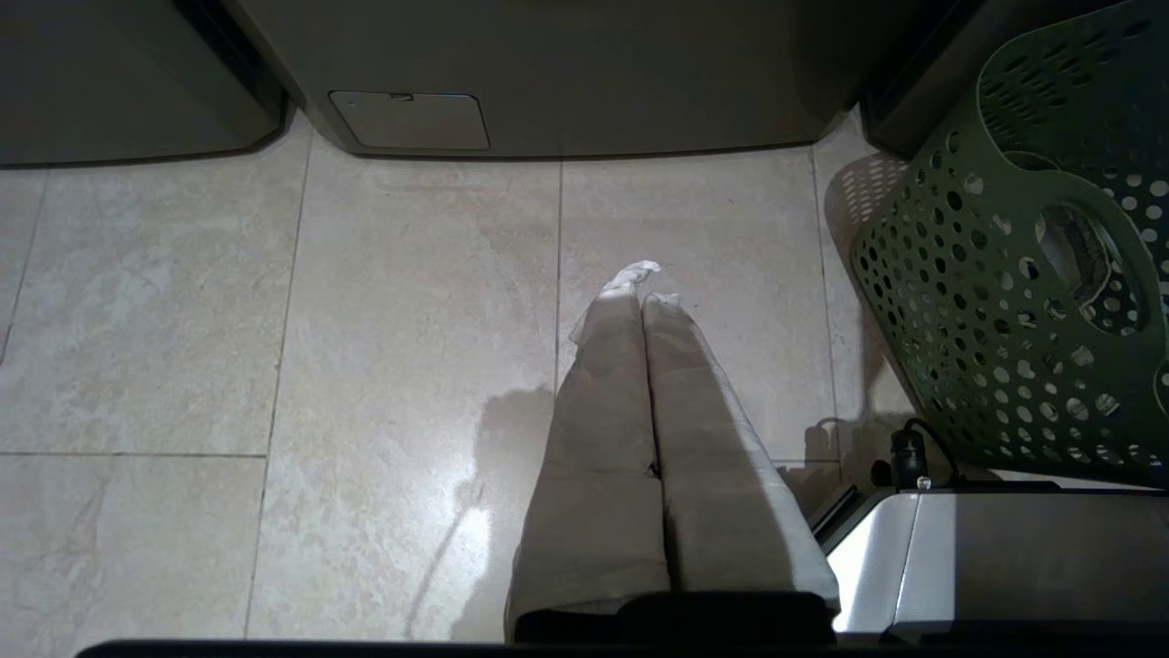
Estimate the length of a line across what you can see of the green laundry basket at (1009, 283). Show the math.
Actual size: about 38.3 cm
Opposite edges: (1009, 42), (1009, 469)
Size in pixels = 469 - 42 = 427 px
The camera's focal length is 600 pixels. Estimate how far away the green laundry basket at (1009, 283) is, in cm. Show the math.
Distance = focal length * actual size / size in pixels = 600 * 38.3 / 427 = 53.8 cm
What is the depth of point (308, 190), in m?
0.75
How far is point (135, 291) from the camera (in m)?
0.71
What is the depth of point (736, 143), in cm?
75.5
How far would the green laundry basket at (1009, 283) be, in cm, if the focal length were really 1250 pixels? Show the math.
Distance = focal length * actual size / size in pixels = 1250 * 38.3 / 427 = 112.1 cm
